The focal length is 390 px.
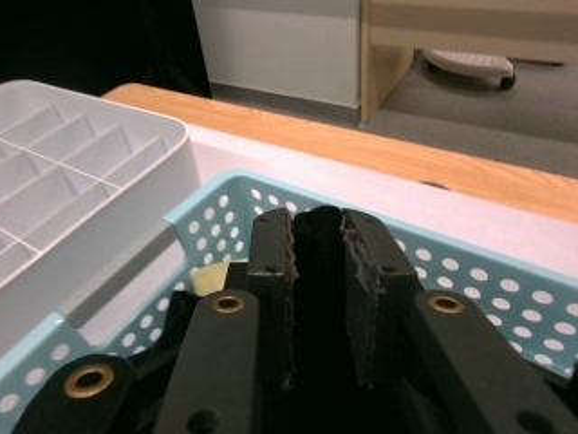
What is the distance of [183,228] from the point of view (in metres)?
0.254

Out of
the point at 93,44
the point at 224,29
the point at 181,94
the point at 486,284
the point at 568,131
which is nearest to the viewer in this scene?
the point at 486,284

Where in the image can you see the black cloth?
(316, 237)

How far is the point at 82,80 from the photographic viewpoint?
128.9cm

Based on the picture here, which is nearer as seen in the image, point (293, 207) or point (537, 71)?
point (293, 207)

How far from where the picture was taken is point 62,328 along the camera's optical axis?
20.1 cm

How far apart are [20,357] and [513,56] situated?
1.415m

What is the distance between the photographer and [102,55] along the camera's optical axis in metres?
1.320

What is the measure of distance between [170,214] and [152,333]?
7.9 centimetres

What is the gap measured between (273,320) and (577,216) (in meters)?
0.375

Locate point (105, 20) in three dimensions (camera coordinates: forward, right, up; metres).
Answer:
(1.289, -0.613, 0.655)

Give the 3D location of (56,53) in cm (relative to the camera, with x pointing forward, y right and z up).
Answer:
(119.3, -72.1, 50.7)

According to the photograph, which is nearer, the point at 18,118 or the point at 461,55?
the point at 18,118

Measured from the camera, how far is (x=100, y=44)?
1300 millimetres

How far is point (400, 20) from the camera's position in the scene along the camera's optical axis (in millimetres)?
1284

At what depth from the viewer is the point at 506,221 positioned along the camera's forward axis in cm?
32.9

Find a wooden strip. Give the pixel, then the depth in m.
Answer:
[477, 170], 0.409 m

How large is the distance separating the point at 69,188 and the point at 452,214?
0.357m

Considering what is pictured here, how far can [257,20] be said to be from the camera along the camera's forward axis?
1.490 meters

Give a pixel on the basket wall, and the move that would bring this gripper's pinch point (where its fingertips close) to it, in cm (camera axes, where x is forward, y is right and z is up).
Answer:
(484,293), offset (10.3, 10.0, -3.5)
